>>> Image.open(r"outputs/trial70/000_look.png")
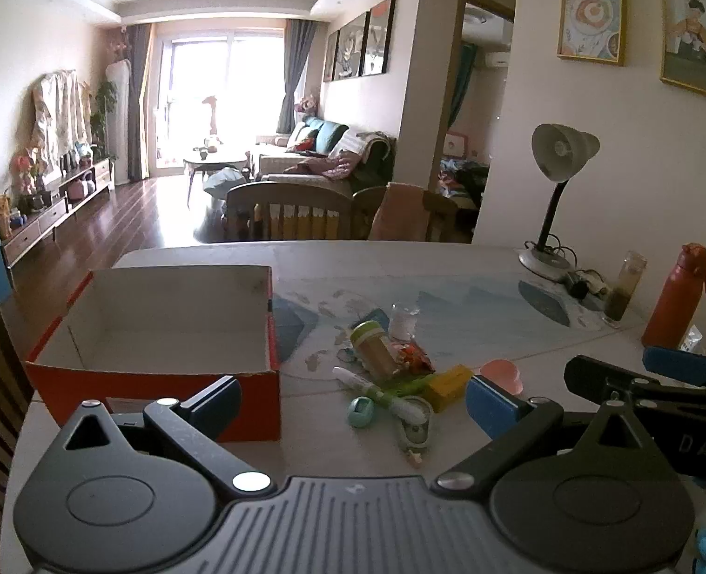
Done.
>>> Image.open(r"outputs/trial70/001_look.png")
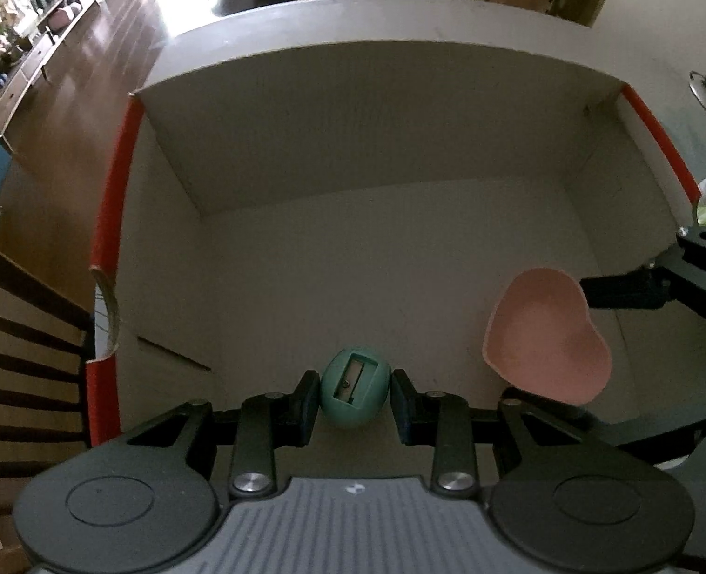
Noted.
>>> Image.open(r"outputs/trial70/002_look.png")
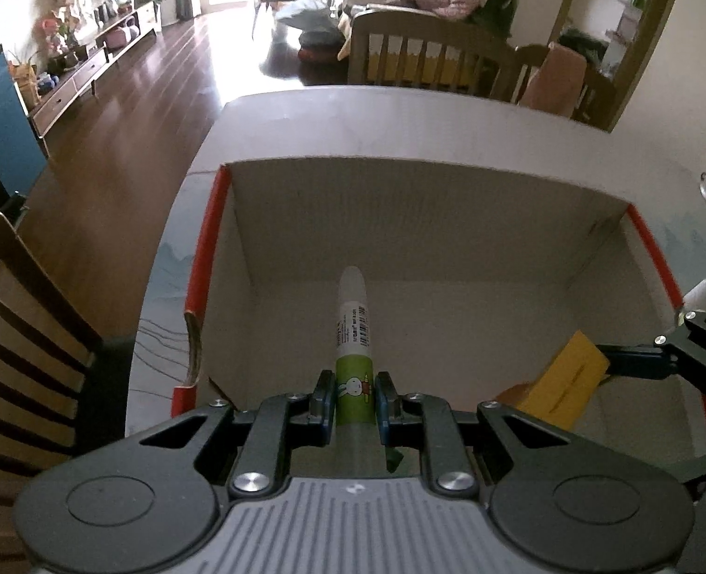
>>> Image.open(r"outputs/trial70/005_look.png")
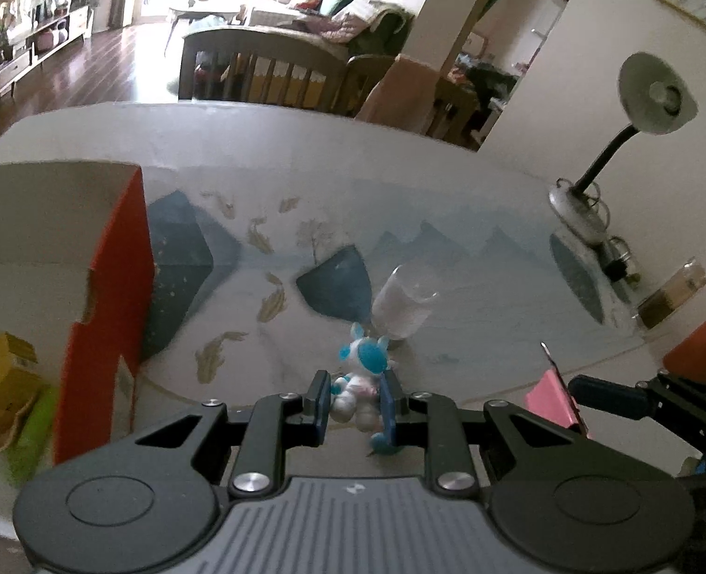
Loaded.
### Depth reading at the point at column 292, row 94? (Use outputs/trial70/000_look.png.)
The point at column 292, row 94 sits about 172.4 inches away.

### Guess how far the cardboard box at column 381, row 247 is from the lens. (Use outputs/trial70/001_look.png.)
About 8.1 inches from the camera.

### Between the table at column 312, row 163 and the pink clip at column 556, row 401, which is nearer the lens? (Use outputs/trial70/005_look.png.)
the pink clip

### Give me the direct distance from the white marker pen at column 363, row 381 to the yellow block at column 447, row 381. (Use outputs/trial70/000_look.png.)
Approximately 4.2 inches.

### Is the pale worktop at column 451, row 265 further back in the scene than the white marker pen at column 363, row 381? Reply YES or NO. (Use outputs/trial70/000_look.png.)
YES

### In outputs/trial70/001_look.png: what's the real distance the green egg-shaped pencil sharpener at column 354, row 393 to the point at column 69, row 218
It's about 61.3 inches.

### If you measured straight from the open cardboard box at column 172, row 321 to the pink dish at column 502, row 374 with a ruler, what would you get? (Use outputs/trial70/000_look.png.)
Roughly 19.4 inches.

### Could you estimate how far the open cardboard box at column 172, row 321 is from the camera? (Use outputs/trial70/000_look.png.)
Around 18.5 inches.

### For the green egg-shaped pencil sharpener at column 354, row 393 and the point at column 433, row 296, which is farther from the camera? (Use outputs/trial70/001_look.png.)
The point at column 433, row 296 is deeper.

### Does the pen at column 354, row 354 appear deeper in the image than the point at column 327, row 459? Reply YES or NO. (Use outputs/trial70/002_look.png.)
NO

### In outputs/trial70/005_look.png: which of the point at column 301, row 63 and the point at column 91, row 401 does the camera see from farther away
The point at column 301, row 63 is further away.

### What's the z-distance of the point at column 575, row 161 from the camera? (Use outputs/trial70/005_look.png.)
It's roughly 33.4 inches from the lens.

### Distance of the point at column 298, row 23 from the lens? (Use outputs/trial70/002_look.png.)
It's about 71.6 inches away.

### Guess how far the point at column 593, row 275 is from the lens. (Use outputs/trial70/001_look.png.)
8.1 inches or so.

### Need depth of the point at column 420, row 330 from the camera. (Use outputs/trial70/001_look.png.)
It's about 7.5 inches away.

